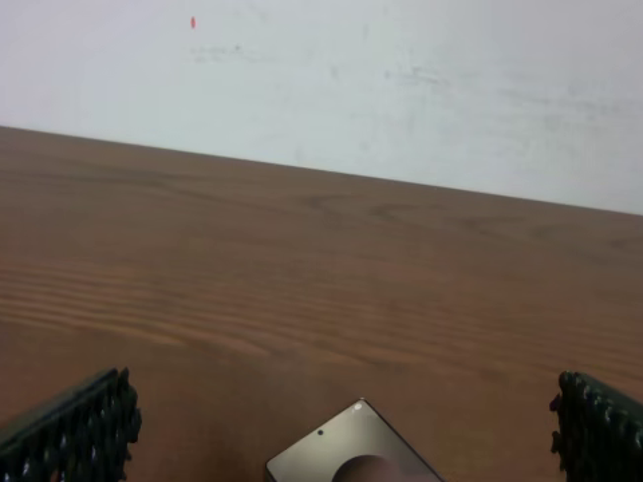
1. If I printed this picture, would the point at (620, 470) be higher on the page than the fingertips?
No.
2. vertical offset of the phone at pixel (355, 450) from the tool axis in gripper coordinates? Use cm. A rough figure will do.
15 centimetres down.
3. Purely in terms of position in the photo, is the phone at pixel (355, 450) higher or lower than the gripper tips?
Lower.
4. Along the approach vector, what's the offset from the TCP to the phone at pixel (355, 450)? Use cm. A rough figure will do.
Approx. 10 centimetres.
